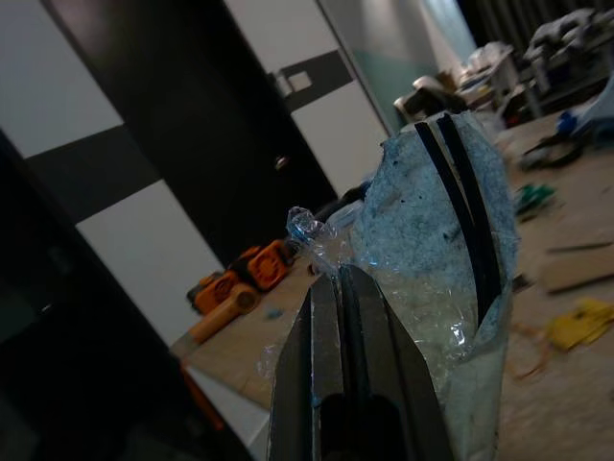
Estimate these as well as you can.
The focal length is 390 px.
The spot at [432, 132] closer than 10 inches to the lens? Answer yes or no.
Yes
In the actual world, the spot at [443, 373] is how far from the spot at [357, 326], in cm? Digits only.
4.5
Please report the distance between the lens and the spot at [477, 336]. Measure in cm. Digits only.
10.6
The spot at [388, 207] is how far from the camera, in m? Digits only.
0.122
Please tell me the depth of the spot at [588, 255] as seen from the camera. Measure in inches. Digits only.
14.2
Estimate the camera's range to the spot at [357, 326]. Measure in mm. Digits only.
83
